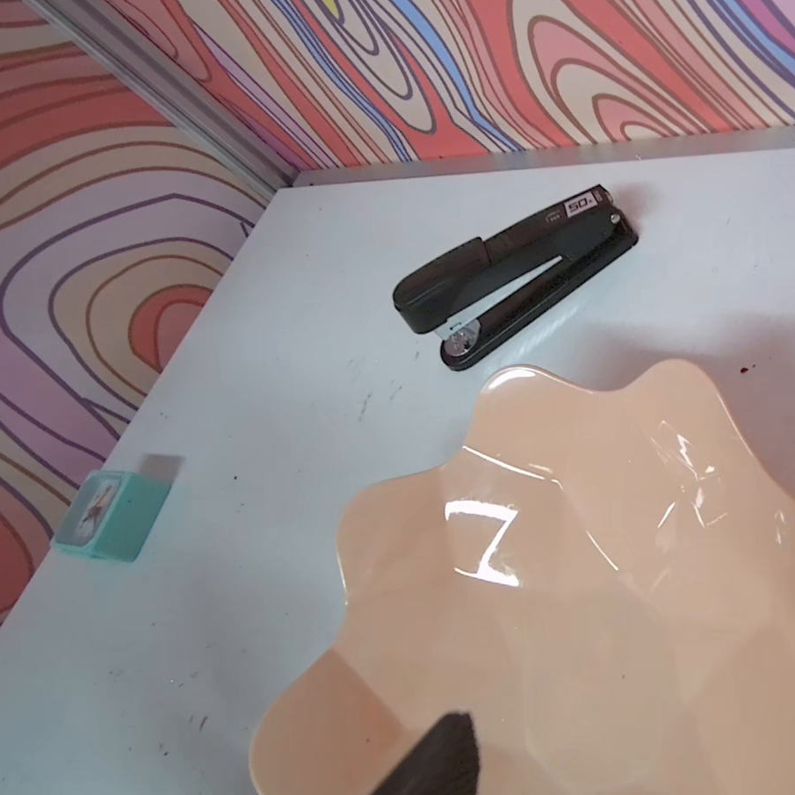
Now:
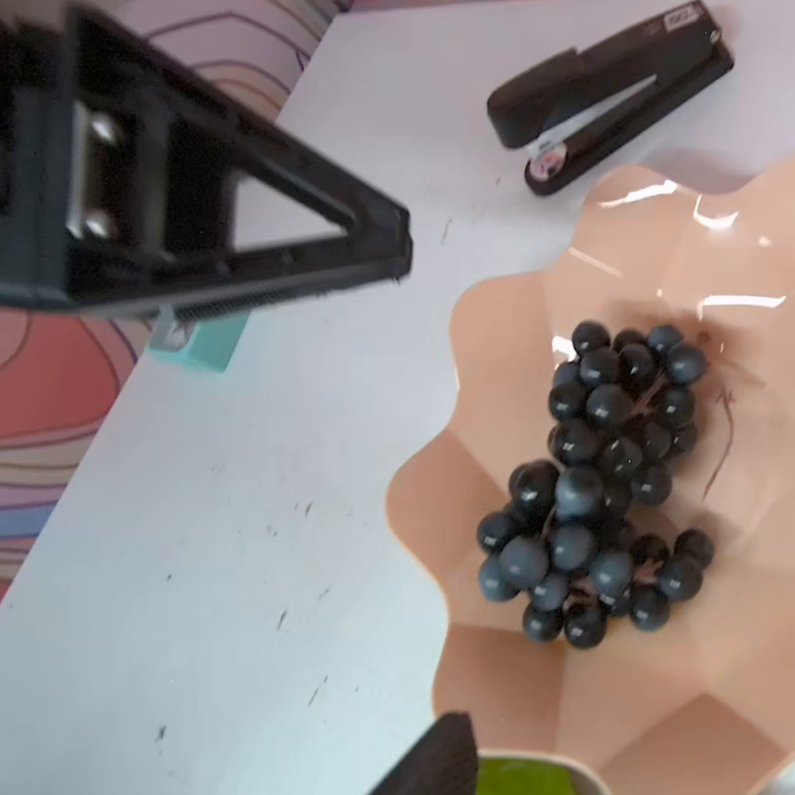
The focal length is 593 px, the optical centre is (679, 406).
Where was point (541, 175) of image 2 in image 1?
[456, 351]
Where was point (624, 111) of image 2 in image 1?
[533, 288]
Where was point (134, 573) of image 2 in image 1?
out of view
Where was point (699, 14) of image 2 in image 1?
[599, 200]
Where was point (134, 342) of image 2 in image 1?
[51, 524]
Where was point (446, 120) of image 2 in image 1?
[372, 292]
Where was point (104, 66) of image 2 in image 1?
moved
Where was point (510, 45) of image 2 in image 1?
[436, 218]
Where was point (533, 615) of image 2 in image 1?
out of view
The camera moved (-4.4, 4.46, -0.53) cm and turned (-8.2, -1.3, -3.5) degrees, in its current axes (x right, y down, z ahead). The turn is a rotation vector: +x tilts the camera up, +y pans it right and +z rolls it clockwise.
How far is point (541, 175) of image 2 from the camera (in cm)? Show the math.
In image 1: (456, 351)
Lens distortion: small, but non-square pixels can throw off triangulation
Depth by eye ~ 39.5 cm
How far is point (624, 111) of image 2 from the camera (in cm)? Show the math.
In image 1: (533, 288)
Lens distortion: small, but non-square pixels can throw off triangulation
Depth by eye ~ 38.0 cm
